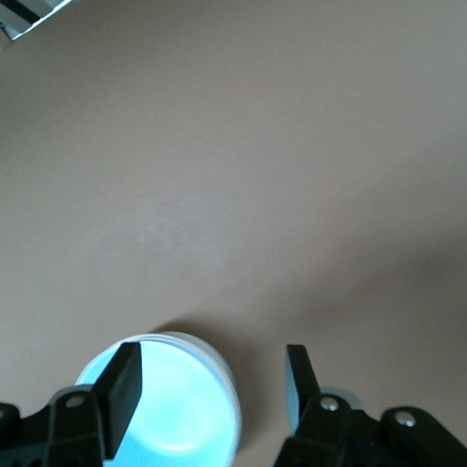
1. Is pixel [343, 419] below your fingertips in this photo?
yes
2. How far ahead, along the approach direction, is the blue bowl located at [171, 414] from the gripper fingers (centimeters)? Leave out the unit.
14.6
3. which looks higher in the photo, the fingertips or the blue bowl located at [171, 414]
the fingertips
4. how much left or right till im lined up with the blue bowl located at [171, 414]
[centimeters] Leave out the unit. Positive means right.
-4.4
